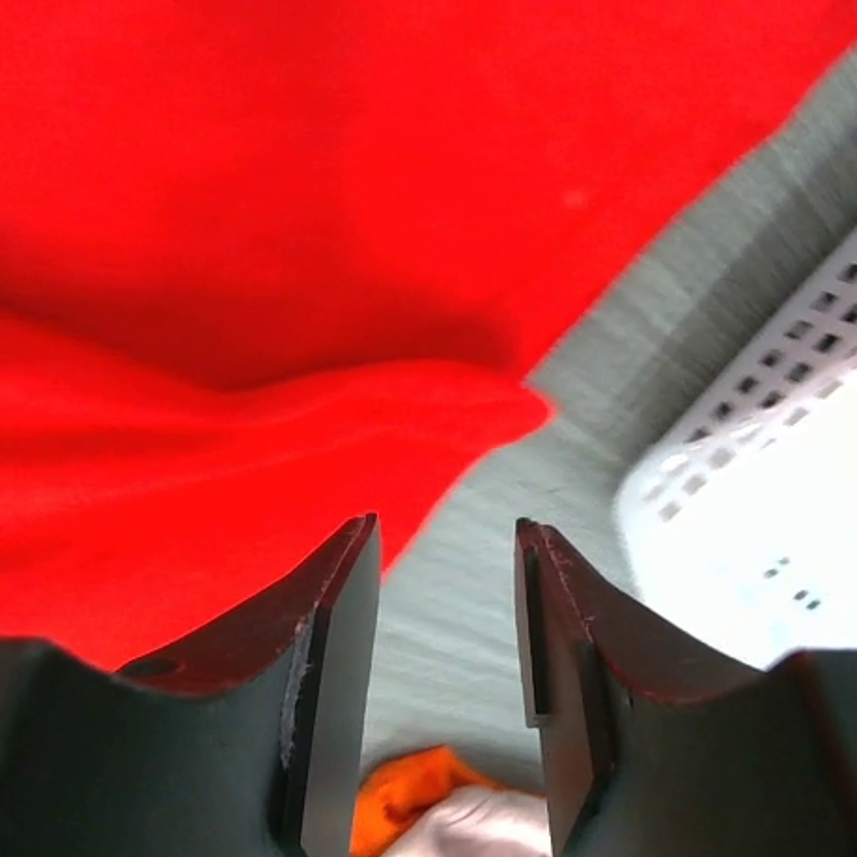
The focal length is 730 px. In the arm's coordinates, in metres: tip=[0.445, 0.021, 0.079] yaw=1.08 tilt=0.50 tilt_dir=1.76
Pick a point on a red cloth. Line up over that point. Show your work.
Red cloth: at (223, 269)
Where the gripper would land: (367, 403)
Offset right in the picture ≈ -0.031 m
Offset up in the picture ≈ 0.040 m
Picture right, in the arm's axes = (cos(yaw), sin(yaw)) = (cos(1.08), sin(1.08)) = (0.471, 0.882)
Picture up, in the arm's axes = (-sin(yaw), cos(yaw)) = (-0.882, 0.471)
Move = offset right × picture right + offset up × picture up = -0.031 × (0.471, 0.882) + 0.040 × (-0.882, 0.471) = (-0.050, -0.009) m
Goal = tip + move = (0.445, 0.021) + (-0.050, -0.009) = (0.395, 0.012) m
Length of the move = √((-0.050)² + (-0.009)²) = 0.051 m
Lined up before the move (within 0.02 m)? 0.051 ≥ 0.02, so no
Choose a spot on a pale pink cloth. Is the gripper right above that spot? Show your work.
Pale pink cloth: at (480, 844)
Where the gripper would land: (367, 403)
Offset right in the picture ≈ 0.025 m
Offset up in the picture ≈ -0.189 m
Picture right, in the arm's axes = (cos(yaw), sin(yaw)) = (cos(1.08), sin(1.08)) = (0.471, 0.882)
Picture up, in the arm's axes = (-sin(yaw), cos(yaw)) = (-0.882, 0.471)
Move = offset right × picture right + offset up × picture up = 0.025 × (0.471, 0.882) + (-0.189) × (-0.882, 0.471) = (0.178, -0.067) m
Goal = tip + move = (0.445, 0.021) + (0.178, -0.067) = (0.623, -0.046) m
Length of the move = √(0.178² + (-0.067)²) = 0.190 m
Lined up (within 0.02 m)? 0.190 ≥ 0.02, so no
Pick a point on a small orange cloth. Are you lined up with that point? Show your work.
Small orange cloth: at (406, 785)
Where the gripper would land: (367, 403)
Offset right in the picture ≈ 0.003 m
Offset up in the picture ≈ -0.166 m
Picture right, in the arm's axes = (cos(yaw), sin(yaw)) = (cos(1.08), sin(1.08)) = (0.471, 0.882)
Picture up, in the arm's axes = (-sin(yaw), cos(yaw)) = (-0.882, 0.471)
Move = offset right × picture right + offset up × picture up = 0.003 × (0.471, 0.882) + (-0.166) × (-0.882, 0.471) = (0.148, -0.076) m
Goal = tip + move = (0.445, 0.021) + (0.148, -0.076) = (0.593, -0.055) m
Length of the move = √(0.148² + (-0.076)²) = 0.166 m
Lined up (within 0.02 m)? 0.166 ≥ 0.02, so no
